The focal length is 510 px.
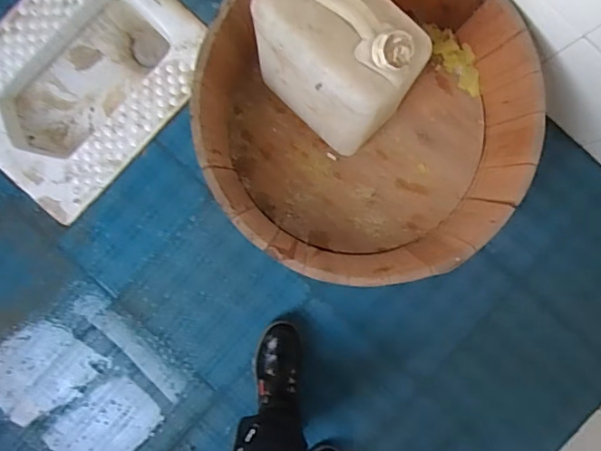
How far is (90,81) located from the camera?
116.1 centimetres

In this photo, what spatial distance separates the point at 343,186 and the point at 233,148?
22.9 cm

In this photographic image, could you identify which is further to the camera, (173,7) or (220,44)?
(173,7)

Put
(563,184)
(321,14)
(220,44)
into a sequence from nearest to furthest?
(321,14) < (220,44) < (563,184)

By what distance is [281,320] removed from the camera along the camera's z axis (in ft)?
3.479

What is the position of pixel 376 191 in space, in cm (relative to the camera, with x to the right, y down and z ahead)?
(14.9, -6.7, 100.1)

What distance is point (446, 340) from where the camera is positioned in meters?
1.035

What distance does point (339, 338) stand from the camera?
1069 millimetres

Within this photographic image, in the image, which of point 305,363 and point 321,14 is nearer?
point 321,14

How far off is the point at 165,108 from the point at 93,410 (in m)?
0.638

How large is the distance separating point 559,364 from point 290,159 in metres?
0.688

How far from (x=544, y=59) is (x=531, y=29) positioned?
7.3 centimetres

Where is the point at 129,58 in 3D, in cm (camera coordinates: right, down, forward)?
(-40.6, -39.6, 119.6)

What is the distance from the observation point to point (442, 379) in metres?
1.040

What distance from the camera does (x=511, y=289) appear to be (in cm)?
103.9

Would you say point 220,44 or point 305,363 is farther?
point 305,363

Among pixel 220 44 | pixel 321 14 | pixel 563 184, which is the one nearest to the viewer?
pixel 321 14

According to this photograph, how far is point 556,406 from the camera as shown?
1048mm

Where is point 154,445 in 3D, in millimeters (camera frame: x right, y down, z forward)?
(-300, 451, 1054)

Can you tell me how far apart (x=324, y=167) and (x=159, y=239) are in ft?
1.223

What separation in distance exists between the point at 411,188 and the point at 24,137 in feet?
2.810

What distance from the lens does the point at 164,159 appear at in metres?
1.059

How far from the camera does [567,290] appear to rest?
1049 millimetres
